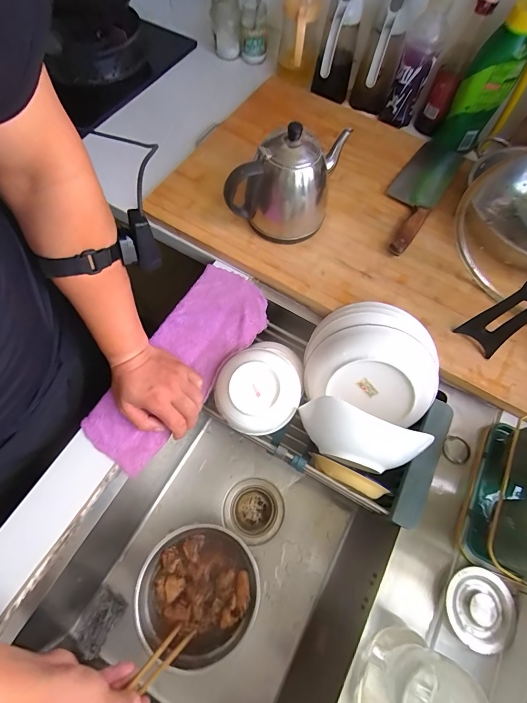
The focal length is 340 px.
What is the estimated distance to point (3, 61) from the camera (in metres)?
0.22

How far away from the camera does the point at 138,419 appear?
0.47 m

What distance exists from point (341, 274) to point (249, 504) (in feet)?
1.55

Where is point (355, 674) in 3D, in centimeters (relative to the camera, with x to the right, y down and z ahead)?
(11.4, 39.7, 42.1)

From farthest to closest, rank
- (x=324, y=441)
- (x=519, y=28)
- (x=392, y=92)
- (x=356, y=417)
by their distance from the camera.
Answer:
(x=392, y=92)
(x=519, y=28)
(x=324, y=441)
(x=356, y=417)

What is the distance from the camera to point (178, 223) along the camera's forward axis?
23.45 inches

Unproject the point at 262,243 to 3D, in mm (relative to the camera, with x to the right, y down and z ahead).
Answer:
(0, -189, 584)

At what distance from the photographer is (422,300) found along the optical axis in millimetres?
548

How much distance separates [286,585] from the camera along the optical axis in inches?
23.27

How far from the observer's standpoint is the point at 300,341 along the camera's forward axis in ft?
1.92

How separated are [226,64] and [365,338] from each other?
2.545 feet

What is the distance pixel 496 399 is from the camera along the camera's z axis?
1.625 ft

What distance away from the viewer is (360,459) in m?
0.43

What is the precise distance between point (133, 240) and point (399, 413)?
1.400ft

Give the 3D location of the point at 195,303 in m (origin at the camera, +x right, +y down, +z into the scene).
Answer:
(-0.111, -0.079, 0.558)

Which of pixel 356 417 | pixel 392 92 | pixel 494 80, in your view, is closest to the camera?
pixel 356 417

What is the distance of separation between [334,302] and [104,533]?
1.847 feet

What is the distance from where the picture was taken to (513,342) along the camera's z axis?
1.697 ft

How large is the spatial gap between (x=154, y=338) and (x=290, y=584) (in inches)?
18.88

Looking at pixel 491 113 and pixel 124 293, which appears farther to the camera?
pixel 491 113

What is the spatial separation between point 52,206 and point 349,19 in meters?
0.69

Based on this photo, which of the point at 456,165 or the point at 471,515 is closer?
the point at 471,515
